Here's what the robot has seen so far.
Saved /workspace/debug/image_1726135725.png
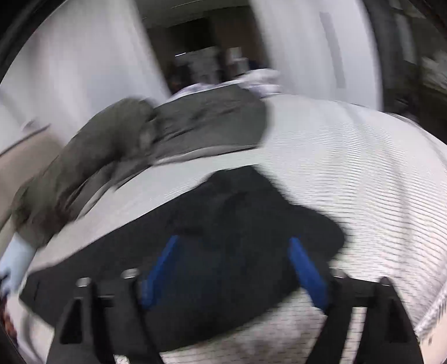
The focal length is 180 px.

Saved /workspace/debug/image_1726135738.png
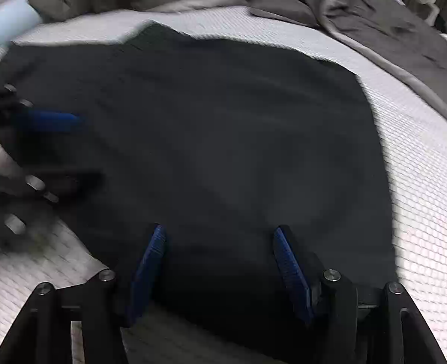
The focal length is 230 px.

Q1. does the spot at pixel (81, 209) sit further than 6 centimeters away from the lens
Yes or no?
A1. yes

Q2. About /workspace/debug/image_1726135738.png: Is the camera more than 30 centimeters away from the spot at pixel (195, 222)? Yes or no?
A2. no

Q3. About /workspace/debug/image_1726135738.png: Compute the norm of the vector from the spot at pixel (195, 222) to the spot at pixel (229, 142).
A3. 6.2 centimeters

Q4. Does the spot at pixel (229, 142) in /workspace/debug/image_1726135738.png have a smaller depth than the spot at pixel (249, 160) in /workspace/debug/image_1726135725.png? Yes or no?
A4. yes

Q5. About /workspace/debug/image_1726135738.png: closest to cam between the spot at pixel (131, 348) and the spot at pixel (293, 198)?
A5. the spot at pixel (131, 348)

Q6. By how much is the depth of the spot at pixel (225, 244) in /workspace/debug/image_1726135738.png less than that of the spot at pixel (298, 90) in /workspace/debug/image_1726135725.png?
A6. 138.0 centimeters

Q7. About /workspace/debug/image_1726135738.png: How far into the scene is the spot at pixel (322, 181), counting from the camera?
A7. 14.8 centimeters

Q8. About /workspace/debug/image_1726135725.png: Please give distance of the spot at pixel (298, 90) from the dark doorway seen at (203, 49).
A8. 223.6 centimeters

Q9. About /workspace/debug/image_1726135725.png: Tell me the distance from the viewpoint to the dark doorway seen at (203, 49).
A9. 264.9 centimeters

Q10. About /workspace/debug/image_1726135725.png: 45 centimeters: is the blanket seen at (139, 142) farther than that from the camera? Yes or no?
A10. yes

